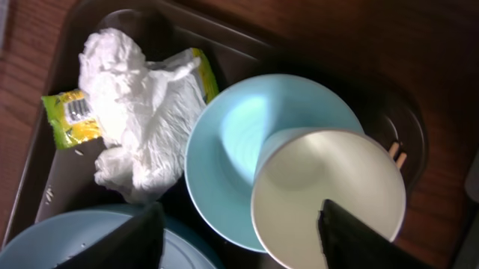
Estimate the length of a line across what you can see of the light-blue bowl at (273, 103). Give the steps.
Actual span ≈ 11.5 cm
Opposite edges: (203, 218), (315, 82)
Span in the image = √((315 − 203)² + (218 − 82)²) = 176 px
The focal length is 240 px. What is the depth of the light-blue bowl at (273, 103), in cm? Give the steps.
Distance = focal length × actual span / span in the image = 240 × 11.5 / 176 = 15.7 cm
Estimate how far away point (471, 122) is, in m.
0.198
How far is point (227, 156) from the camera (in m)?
0.201
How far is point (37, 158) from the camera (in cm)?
21.1
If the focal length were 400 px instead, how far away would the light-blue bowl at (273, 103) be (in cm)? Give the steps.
Distance = focal length × actual span / span in the image = 400 × 11.5 / 176 = 26.1 cm
